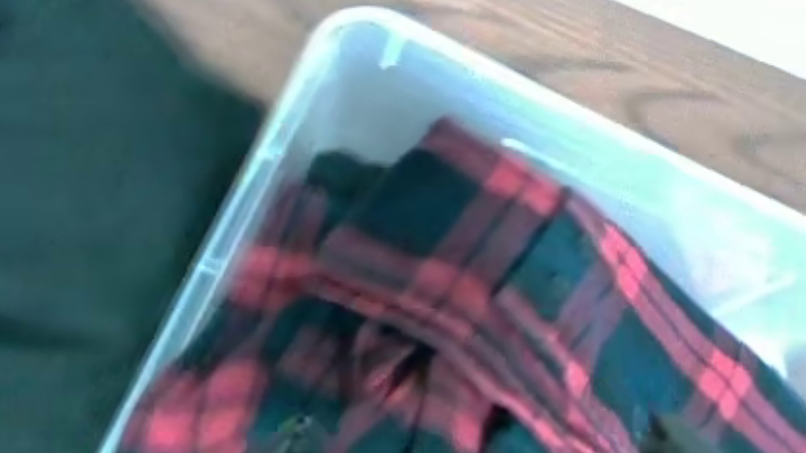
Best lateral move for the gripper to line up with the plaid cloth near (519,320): right.
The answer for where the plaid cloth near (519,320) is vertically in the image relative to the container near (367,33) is down.
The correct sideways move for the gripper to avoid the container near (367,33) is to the right.
